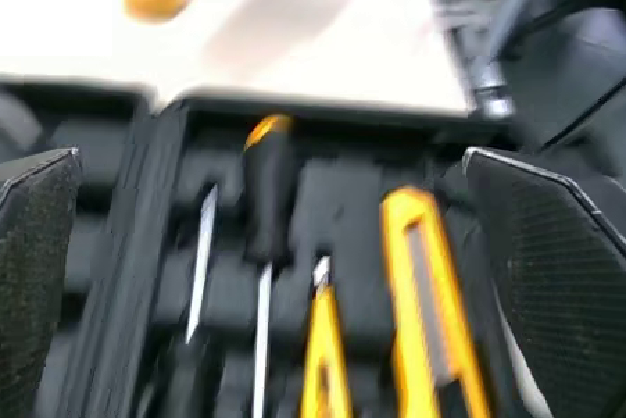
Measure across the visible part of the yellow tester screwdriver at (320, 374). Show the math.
True span: about 1.5 cm
Edges: (304, 375), (346, 374)
Span in the image = sqrt((346 - 304)^2 + (375 - 374)^2) = 42 px
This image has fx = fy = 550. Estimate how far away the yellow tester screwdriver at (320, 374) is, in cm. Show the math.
Distance = focal length * true span / span in the image = 550 * 1.5 / 42 = 19.6 cm
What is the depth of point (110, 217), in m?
0.226
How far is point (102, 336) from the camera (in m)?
0.188
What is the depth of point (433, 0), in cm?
38.4
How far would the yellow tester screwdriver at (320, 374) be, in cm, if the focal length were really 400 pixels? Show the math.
Distance = focal length * true span / span in the image = 400 * 1.5 / 42 = 14.3 cm
